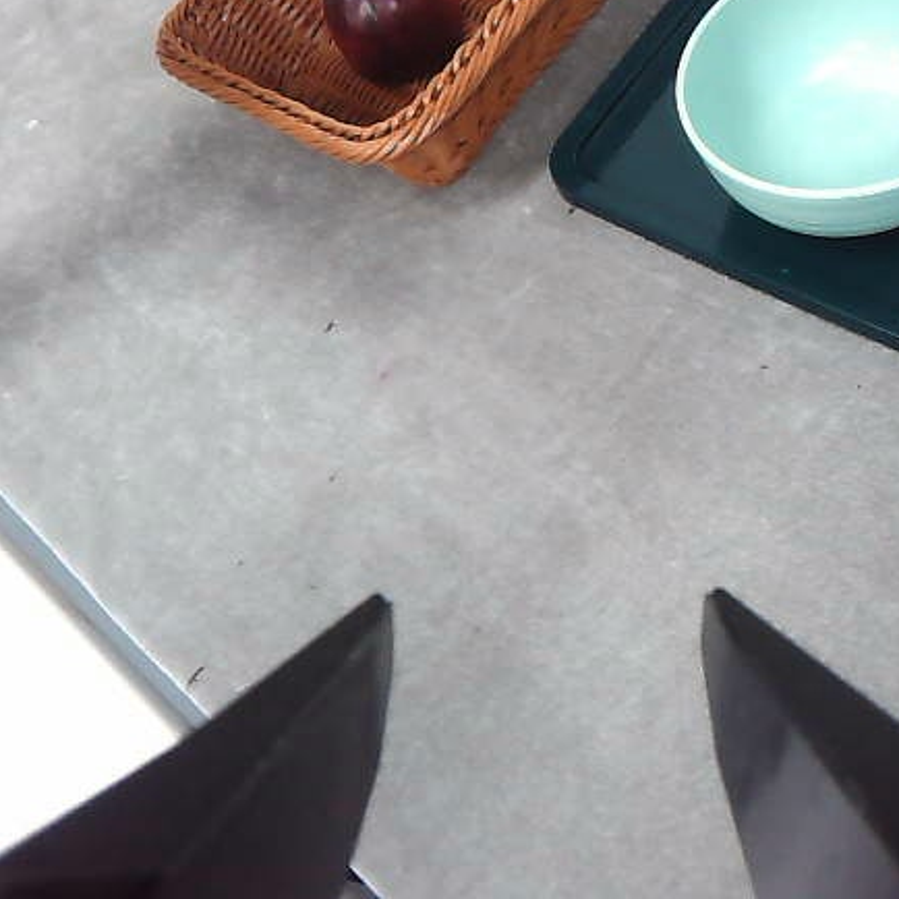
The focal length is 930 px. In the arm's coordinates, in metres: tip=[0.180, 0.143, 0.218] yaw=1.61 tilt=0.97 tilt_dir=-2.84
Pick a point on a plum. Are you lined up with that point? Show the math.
Plum: at (394, 9)
Spot straight below the gripper: (770, 826)
Error right in the image ≈ -0.124 m
Error up in the image ≈ 0.348 m
Image right, in the arm's axes = (cos(yaw), sin(yaw)) = (cos(1.61), sin(1.61)) = (-0.039, 0.999)
Image up, in the arm's axes = (-sin(yaw), cos(yaw)) = (-0.999, -0.039)
Move = error right · image right + error up · image up = -0.124 · (-0.039, 0.999) + 0.348 · (-0.999, -0.039) = (-0.343, -0.137) m
Goal = tip + move = (0.180, 0.143) + (-0.343, -0.137) = (-0.163, 0.006) m
Length of the move = √((-0.343)² + (-0.137)²) = 0.369 m
Lined up (within 0.02 m)? 0.369 ≥ 0.02, so no
